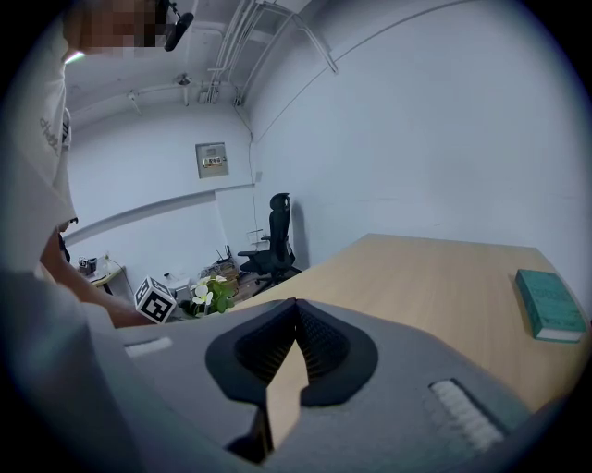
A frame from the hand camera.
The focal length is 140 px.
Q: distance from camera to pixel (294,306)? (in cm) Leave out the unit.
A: 9.8
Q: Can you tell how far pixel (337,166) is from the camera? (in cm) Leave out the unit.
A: 97.4
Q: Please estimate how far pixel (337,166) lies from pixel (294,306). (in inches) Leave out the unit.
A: 42.5
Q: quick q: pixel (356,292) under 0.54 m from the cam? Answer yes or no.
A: yes
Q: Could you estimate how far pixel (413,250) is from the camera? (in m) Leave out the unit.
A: 0.521
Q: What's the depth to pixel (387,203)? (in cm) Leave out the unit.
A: 76.3
